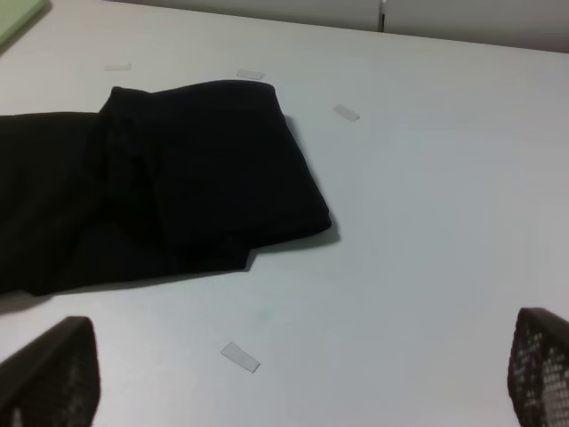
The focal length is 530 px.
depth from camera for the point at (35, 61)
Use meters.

0.686m

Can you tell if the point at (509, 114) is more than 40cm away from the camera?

yes

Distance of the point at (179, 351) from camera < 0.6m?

yes

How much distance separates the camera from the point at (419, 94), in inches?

23.6in

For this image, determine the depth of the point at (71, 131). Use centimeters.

52.7cm

